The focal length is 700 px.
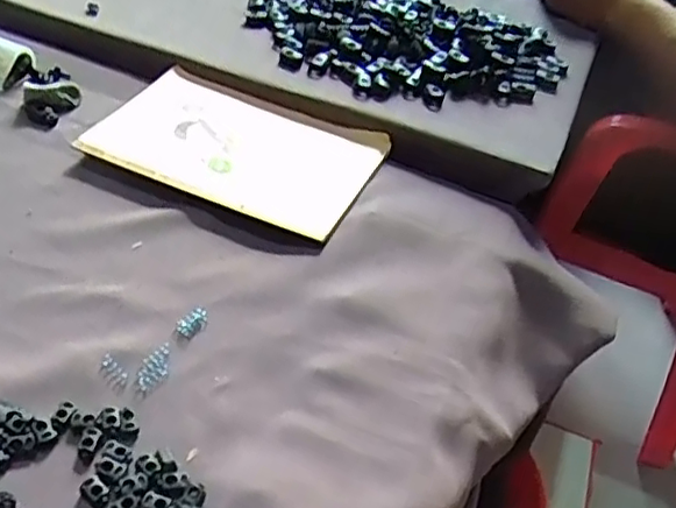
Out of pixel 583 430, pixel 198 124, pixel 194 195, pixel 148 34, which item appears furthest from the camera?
pixel 583 430

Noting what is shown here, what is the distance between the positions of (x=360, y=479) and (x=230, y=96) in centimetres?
36.8

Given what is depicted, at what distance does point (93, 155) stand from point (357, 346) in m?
0.258

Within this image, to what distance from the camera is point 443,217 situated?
0.531m

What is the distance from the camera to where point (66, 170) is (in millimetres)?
520

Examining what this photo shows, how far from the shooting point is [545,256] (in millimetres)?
539

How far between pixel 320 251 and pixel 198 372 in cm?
12.4

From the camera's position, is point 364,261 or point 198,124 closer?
point 364,261

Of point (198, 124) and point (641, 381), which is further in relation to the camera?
point (641, 381)

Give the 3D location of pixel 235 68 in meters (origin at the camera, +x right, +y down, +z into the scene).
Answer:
(-0.095, -0.171, 0.642)

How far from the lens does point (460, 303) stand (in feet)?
1.543

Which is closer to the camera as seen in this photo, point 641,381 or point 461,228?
point 461,228

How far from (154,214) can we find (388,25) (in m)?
0.311

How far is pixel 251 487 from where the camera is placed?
34.3 cm

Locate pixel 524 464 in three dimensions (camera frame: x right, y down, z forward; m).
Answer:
(0.196, 0.222, 0.749)

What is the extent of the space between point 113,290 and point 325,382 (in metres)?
0.150

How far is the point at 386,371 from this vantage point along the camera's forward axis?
16.14 inches

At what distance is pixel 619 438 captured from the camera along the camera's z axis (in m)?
1.047

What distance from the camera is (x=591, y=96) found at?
67.1cm

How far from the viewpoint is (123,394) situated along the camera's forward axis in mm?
381

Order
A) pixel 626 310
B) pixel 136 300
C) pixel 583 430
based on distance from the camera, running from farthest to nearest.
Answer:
pixel 583 430 → pixel 626 310 → pixel 136 300

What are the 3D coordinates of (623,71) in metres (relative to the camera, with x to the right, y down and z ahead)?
(0.255, -0.163, 0.639)

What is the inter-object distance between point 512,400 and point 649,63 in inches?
14.31
